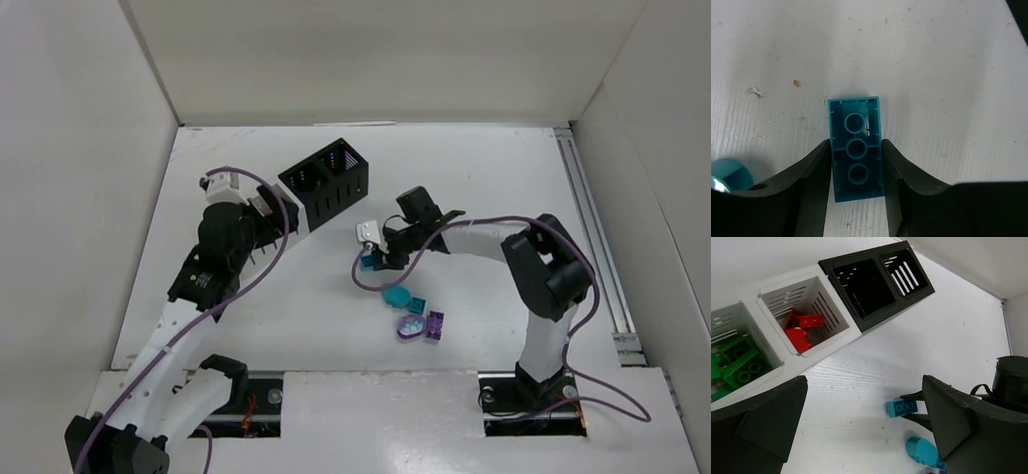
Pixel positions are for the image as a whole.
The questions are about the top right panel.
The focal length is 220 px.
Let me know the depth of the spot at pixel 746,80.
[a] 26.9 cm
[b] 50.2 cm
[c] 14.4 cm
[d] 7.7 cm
c
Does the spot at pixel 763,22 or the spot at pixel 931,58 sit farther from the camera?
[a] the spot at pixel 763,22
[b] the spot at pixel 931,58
b
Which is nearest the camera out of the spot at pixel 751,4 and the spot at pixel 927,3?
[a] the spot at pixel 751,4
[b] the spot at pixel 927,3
a
